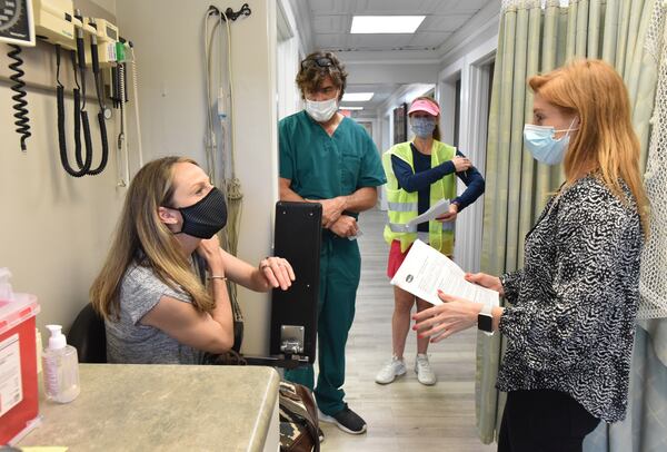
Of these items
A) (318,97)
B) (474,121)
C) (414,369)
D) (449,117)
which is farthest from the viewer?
(449,117)

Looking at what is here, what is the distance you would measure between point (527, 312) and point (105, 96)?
1.42m

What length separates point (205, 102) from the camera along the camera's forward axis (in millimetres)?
1751

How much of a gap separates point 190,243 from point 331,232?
0.79 meters

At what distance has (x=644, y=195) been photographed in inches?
41.8

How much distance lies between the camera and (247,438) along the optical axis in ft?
2.38

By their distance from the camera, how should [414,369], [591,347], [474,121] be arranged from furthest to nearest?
1. [474,121]
2. [414,369]
3. [591,347]

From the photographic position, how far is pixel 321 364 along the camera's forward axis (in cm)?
218

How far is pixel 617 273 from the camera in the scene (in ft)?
3.30

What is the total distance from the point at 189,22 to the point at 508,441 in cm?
174

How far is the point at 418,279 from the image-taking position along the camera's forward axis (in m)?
1.34

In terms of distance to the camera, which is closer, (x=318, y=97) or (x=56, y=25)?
(x=56, y=25)

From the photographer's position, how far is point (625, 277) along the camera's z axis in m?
1.03

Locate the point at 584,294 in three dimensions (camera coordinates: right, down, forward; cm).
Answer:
(53, 14, 99)

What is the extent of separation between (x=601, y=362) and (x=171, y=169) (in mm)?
1197

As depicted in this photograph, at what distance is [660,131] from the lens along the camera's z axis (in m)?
1.33

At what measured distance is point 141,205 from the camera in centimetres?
128

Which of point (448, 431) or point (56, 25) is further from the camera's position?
point (448, 431)

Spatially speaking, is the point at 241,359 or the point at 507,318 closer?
the point at 507,318

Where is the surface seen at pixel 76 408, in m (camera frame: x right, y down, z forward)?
(-0.45, 0.32, 0.81)

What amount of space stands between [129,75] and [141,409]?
1306 mm

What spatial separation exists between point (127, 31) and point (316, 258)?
1.07 metres

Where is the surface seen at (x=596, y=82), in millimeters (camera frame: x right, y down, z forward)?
(599, -326, 1064)
